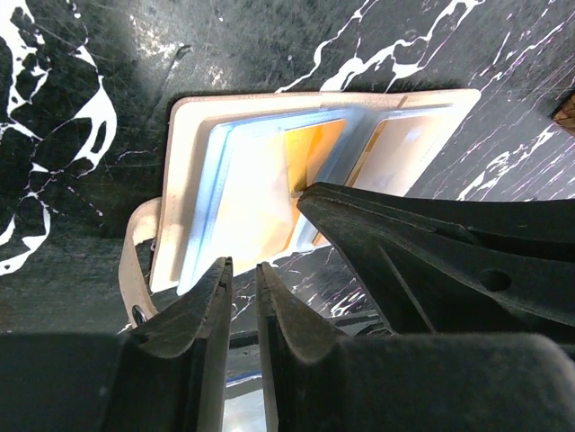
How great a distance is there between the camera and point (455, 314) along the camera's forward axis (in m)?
0.16

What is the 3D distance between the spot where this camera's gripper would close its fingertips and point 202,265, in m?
0.04

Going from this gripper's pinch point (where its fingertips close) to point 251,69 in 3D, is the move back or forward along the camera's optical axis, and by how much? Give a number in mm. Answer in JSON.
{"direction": "back", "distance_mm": 26}

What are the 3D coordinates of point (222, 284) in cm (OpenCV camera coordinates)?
(-1.9, 2.0, 11.2)

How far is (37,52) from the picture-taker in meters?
0.08

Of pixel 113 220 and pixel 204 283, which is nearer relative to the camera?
pixel 204 283

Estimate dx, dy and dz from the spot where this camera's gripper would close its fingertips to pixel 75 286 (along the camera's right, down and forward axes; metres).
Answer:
(-0.070, 0.010, 0.003)

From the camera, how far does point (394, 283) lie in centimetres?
17.6

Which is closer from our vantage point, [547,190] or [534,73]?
[534,73]

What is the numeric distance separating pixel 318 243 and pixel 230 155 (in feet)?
0.35

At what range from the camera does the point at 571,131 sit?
297mm

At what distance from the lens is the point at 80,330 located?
177 millimetres

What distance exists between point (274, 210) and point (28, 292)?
107mm

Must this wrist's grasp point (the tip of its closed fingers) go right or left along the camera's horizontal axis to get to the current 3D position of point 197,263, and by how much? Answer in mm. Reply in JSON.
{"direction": "left", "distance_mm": 25}

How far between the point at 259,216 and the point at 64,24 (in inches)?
4.33

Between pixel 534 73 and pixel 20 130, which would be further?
pixel 534 73

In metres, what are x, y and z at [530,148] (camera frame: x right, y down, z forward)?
(0.195, -0.055, 0.332)

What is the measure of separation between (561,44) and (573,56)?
0.03m

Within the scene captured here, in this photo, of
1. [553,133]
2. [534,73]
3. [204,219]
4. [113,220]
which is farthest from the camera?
[553,133]

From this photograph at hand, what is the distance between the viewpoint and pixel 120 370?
0.110 ft

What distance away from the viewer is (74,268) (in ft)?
0.47

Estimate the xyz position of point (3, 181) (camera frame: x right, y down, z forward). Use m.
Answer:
(-0.080, -0.010, 0.101)

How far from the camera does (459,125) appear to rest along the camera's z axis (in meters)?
0.23

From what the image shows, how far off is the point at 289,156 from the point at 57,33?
9.2 centimetres

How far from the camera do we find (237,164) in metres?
0.14

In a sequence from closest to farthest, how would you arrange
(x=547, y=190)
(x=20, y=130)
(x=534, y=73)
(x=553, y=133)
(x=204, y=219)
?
1. (x=20, y=130)
2. (x=204, y=219)
3. (x=534, y=73)
4. (x=553, y=133)
5. (x=547, y=190)

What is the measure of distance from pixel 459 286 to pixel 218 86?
0.12 meters
